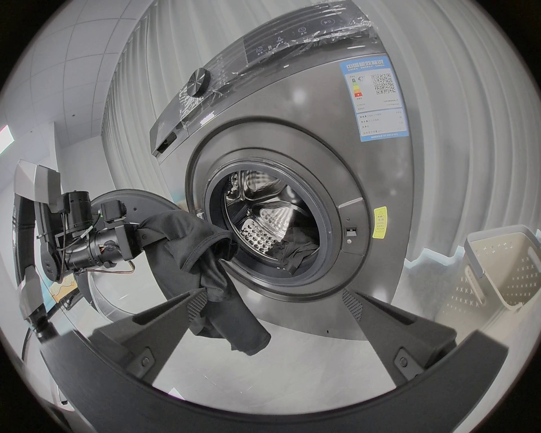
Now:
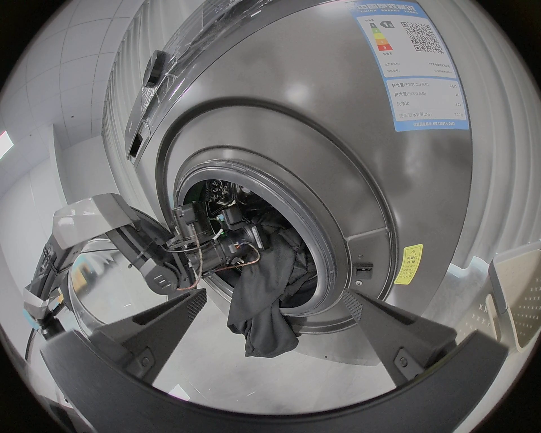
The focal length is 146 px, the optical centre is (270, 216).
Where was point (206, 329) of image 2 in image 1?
hidden
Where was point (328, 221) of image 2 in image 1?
[325, 195]
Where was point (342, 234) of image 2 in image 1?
[335, 204]
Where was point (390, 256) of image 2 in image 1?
[367, 217]
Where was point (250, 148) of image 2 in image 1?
[275, 149]
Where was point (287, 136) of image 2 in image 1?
[299, 143]
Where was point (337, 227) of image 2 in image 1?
[330, 199]
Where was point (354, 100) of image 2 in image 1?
[338, 123]
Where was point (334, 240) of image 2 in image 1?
[330, 208]
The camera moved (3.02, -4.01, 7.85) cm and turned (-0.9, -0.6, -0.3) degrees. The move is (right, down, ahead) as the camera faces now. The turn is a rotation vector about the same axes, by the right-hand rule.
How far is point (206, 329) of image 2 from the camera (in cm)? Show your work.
Match in image 1: hidden, so can't triangulate
Depth by eye ~ 56.7 cm
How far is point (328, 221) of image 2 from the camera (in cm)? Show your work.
Match in image 1: (325, 195)
Lens distortion: small
With the camera's turn undone = (325, 195) rotated by (0.9, 0.6, 0.3) degrees = (327, 193)
Shift in y = 193 - 221 = -28 px
Pixels from centre = 193 - 216 = -23 px
Depth = (focal length * move down - pixels from centre * move ahead) / shift = (146 * (-4.01) - (-23) * 7.85) / (-28) = (-585.46 - (-180.55)) / (-28) = -404.91 / (-28) = 14.5 cm
